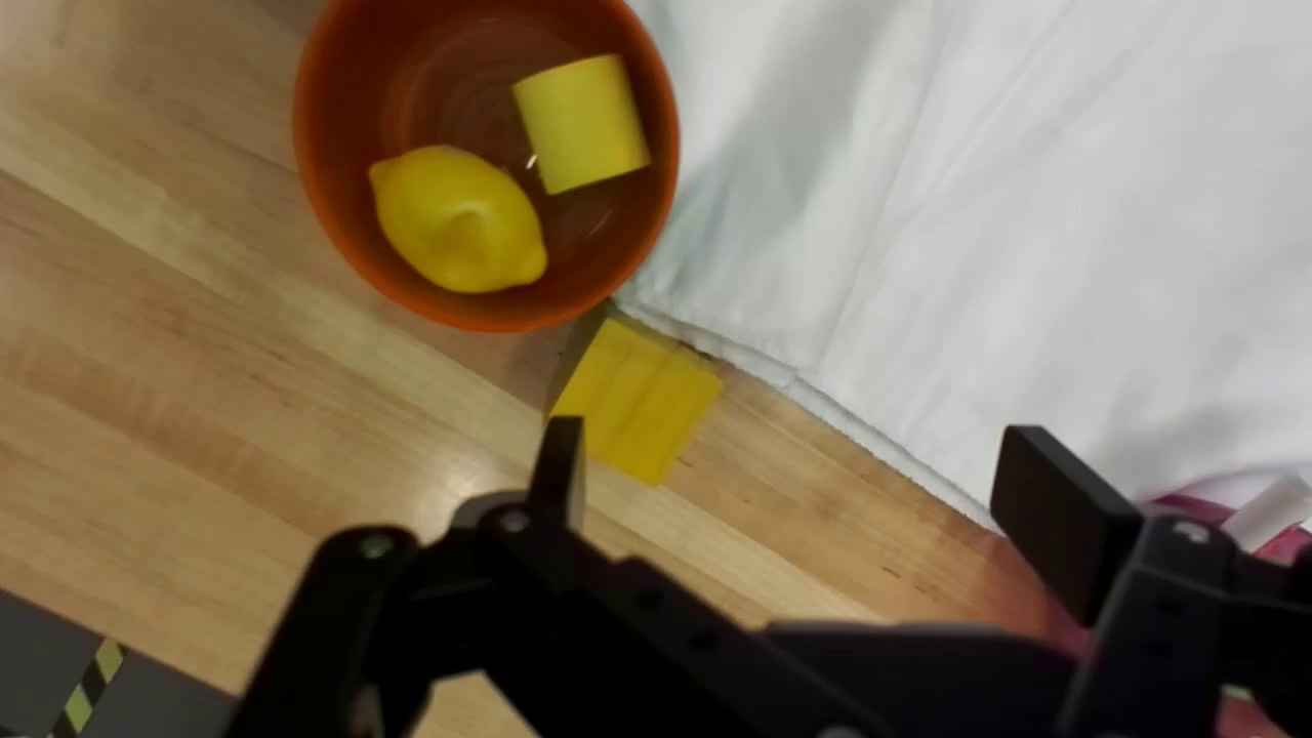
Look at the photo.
Input: Tell me how wide the short yellow cylinder at (584, 125) is.
a: 2 cm
b: 4 cm
c: 6 cm
Output: b
Input: checking depth order, the short yellow cylinder at (584, 125) or the yellow block at (642, 402) nearer the camera?
a: the yellow block
b: the short yellow cylinder
Output: b
Input: how far is the yellow block at (642, 402) from the plump lemon at (463, 220) in real life
a: 19 cm
b: 41 cm
c: 88 cm
d: 9 cm
Output: d
